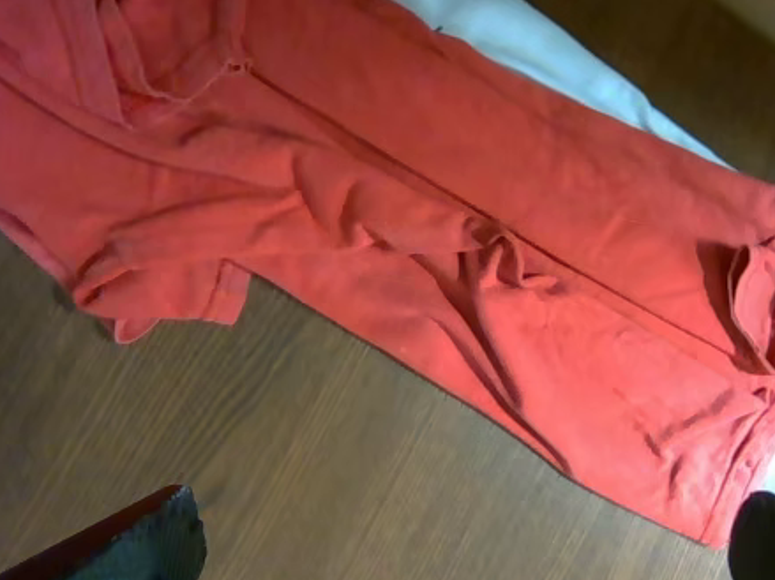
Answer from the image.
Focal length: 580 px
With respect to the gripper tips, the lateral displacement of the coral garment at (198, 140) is 13 centimeters left.
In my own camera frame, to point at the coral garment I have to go up.
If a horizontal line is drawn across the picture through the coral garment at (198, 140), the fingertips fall below it.
